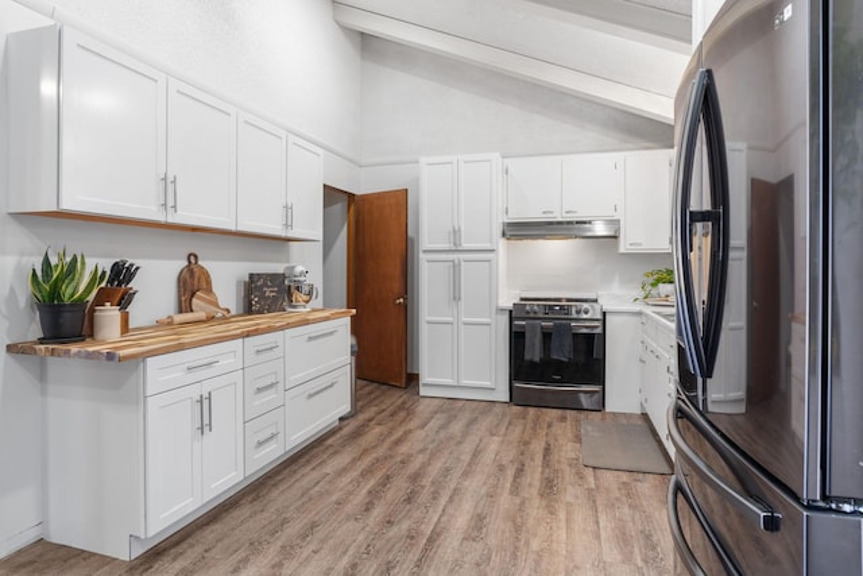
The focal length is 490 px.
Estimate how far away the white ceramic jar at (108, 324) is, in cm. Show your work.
Opposite edges: (106, 302), (106, 340)
Real span ≈ 17.8 cm
Span in the image = 340 - 302 = 38 px
Depth = focal length × real span / span in the image = 490 × 17.8 / 38 = 229.5 cm
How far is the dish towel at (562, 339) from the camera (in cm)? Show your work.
Opposite edges: (561, 322), (561, 361)
Real span ≈ 35.2 cm
Span in the image = 361 - 322 = 39 px
Depth = focal length × real span / span in the image = 490 × 35.2 / 39 = 442.3 cm
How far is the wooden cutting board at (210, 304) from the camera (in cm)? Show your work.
Opposite edges: (190, 302), (230, 309)
Real span ≈ 25.9 cm
Span in the image = √((230 - 190)² + (309 - 302)²) = 41 px
Depth = focal length × real span / span in the image = 490 × 25.9 / 41 = 309.5 cm
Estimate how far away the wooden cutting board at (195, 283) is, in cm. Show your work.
Opposite edges: (187, 253), (192, 311)
Real span ≈ 37.0 cm
Span in the image = √((192 - 187)² + (311 - 253)²) = 58 px
Depth = focal length × real span / span in the image = 490 × 37.0 / 58 = 312.6 cm
